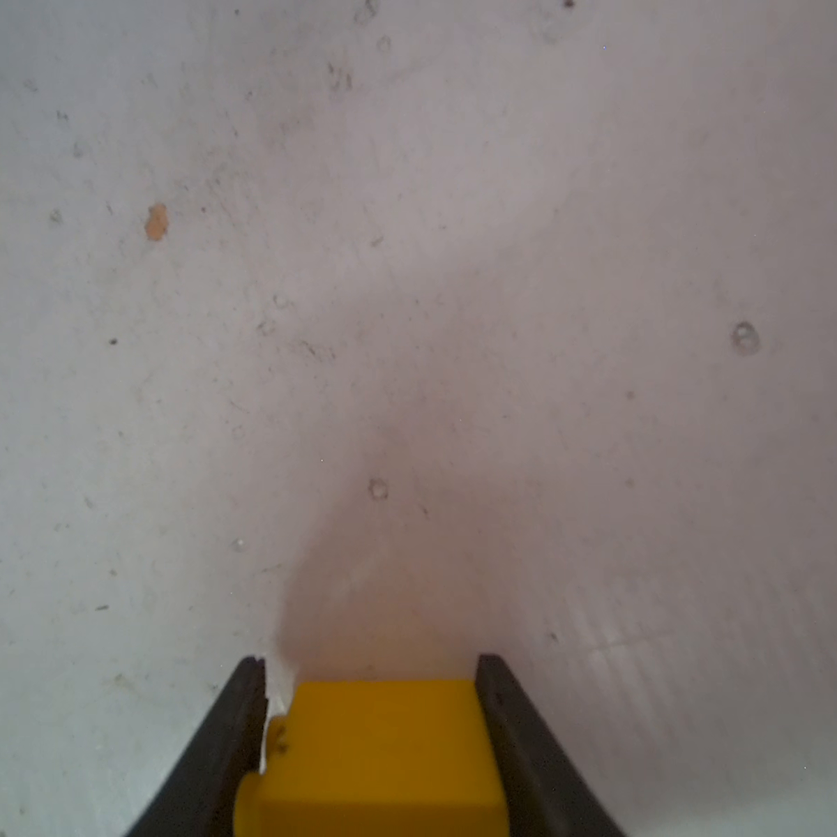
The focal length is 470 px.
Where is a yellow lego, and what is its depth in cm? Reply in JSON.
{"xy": [380, 757], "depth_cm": 7.6}
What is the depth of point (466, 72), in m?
0.097
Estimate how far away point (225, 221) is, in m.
0.104
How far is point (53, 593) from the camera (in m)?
0.111
